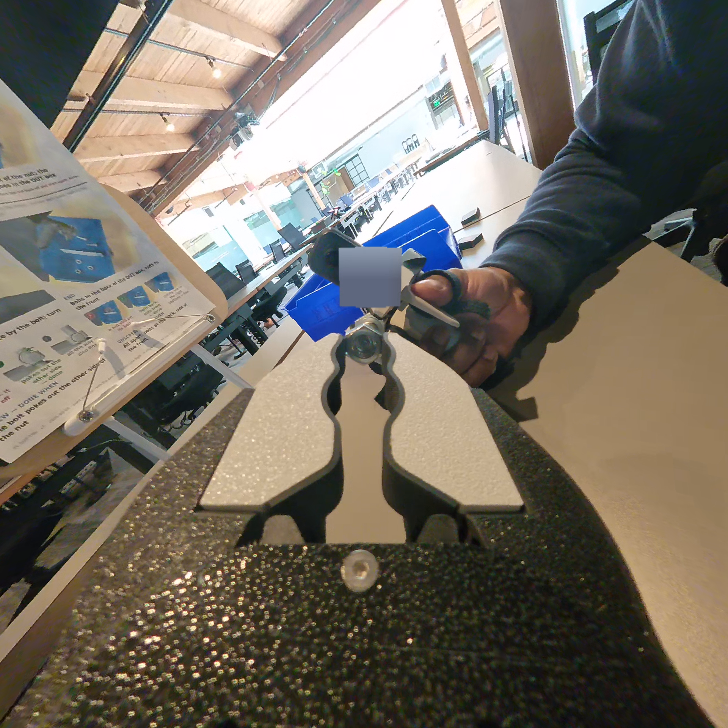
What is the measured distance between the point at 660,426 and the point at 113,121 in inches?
257.56

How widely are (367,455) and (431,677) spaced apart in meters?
0.252

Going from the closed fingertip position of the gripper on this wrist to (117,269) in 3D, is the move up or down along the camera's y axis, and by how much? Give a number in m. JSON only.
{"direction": "up", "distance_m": 0.106}

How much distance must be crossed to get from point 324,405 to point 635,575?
0.166m

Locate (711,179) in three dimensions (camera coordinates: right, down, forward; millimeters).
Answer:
(1101, -585, 968)

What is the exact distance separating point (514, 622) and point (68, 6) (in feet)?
10.478

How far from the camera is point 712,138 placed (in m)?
0.266

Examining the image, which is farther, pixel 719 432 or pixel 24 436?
pixel 24 436

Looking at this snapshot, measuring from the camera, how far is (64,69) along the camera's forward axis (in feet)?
6.524

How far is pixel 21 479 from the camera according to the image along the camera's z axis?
1.112m

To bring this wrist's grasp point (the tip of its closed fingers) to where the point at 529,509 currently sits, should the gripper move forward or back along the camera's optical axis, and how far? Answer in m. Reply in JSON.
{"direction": "back", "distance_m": 0.081}

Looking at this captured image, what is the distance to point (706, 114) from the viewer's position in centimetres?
25.4

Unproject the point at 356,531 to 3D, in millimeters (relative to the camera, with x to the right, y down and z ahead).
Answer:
(-6, 125, 229)

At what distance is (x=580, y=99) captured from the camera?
316.8 centimetres

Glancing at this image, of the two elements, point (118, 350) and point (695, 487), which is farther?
point (118, 350)

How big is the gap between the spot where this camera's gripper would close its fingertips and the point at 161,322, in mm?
369

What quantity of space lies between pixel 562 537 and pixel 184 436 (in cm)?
66.2

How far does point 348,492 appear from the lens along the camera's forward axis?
264 millimetres

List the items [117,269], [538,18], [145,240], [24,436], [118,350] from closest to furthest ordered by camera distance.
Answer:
[24,436], [118,350], [117,269], [145,240], [538,18]

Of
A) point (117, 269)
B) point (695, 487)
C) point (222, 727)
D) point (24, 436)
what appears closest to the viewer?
point (222, 727)

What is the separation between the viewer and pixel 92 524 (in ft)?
7.681

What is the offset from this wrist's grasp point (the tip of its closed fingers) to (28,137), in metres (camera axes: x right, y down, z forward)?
(-0.378, -0.244, 0.202)

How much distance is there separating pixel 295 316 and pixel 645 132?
1.536 feet

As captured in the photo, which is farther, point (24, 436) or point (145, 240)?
point (145, 240)

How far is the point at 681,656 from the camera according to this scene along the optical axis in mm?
115

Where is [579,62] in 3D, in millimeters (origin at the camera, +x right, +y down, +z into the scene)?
(2382, -3328, 3375)

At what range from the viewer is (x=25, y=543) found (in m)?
1.422
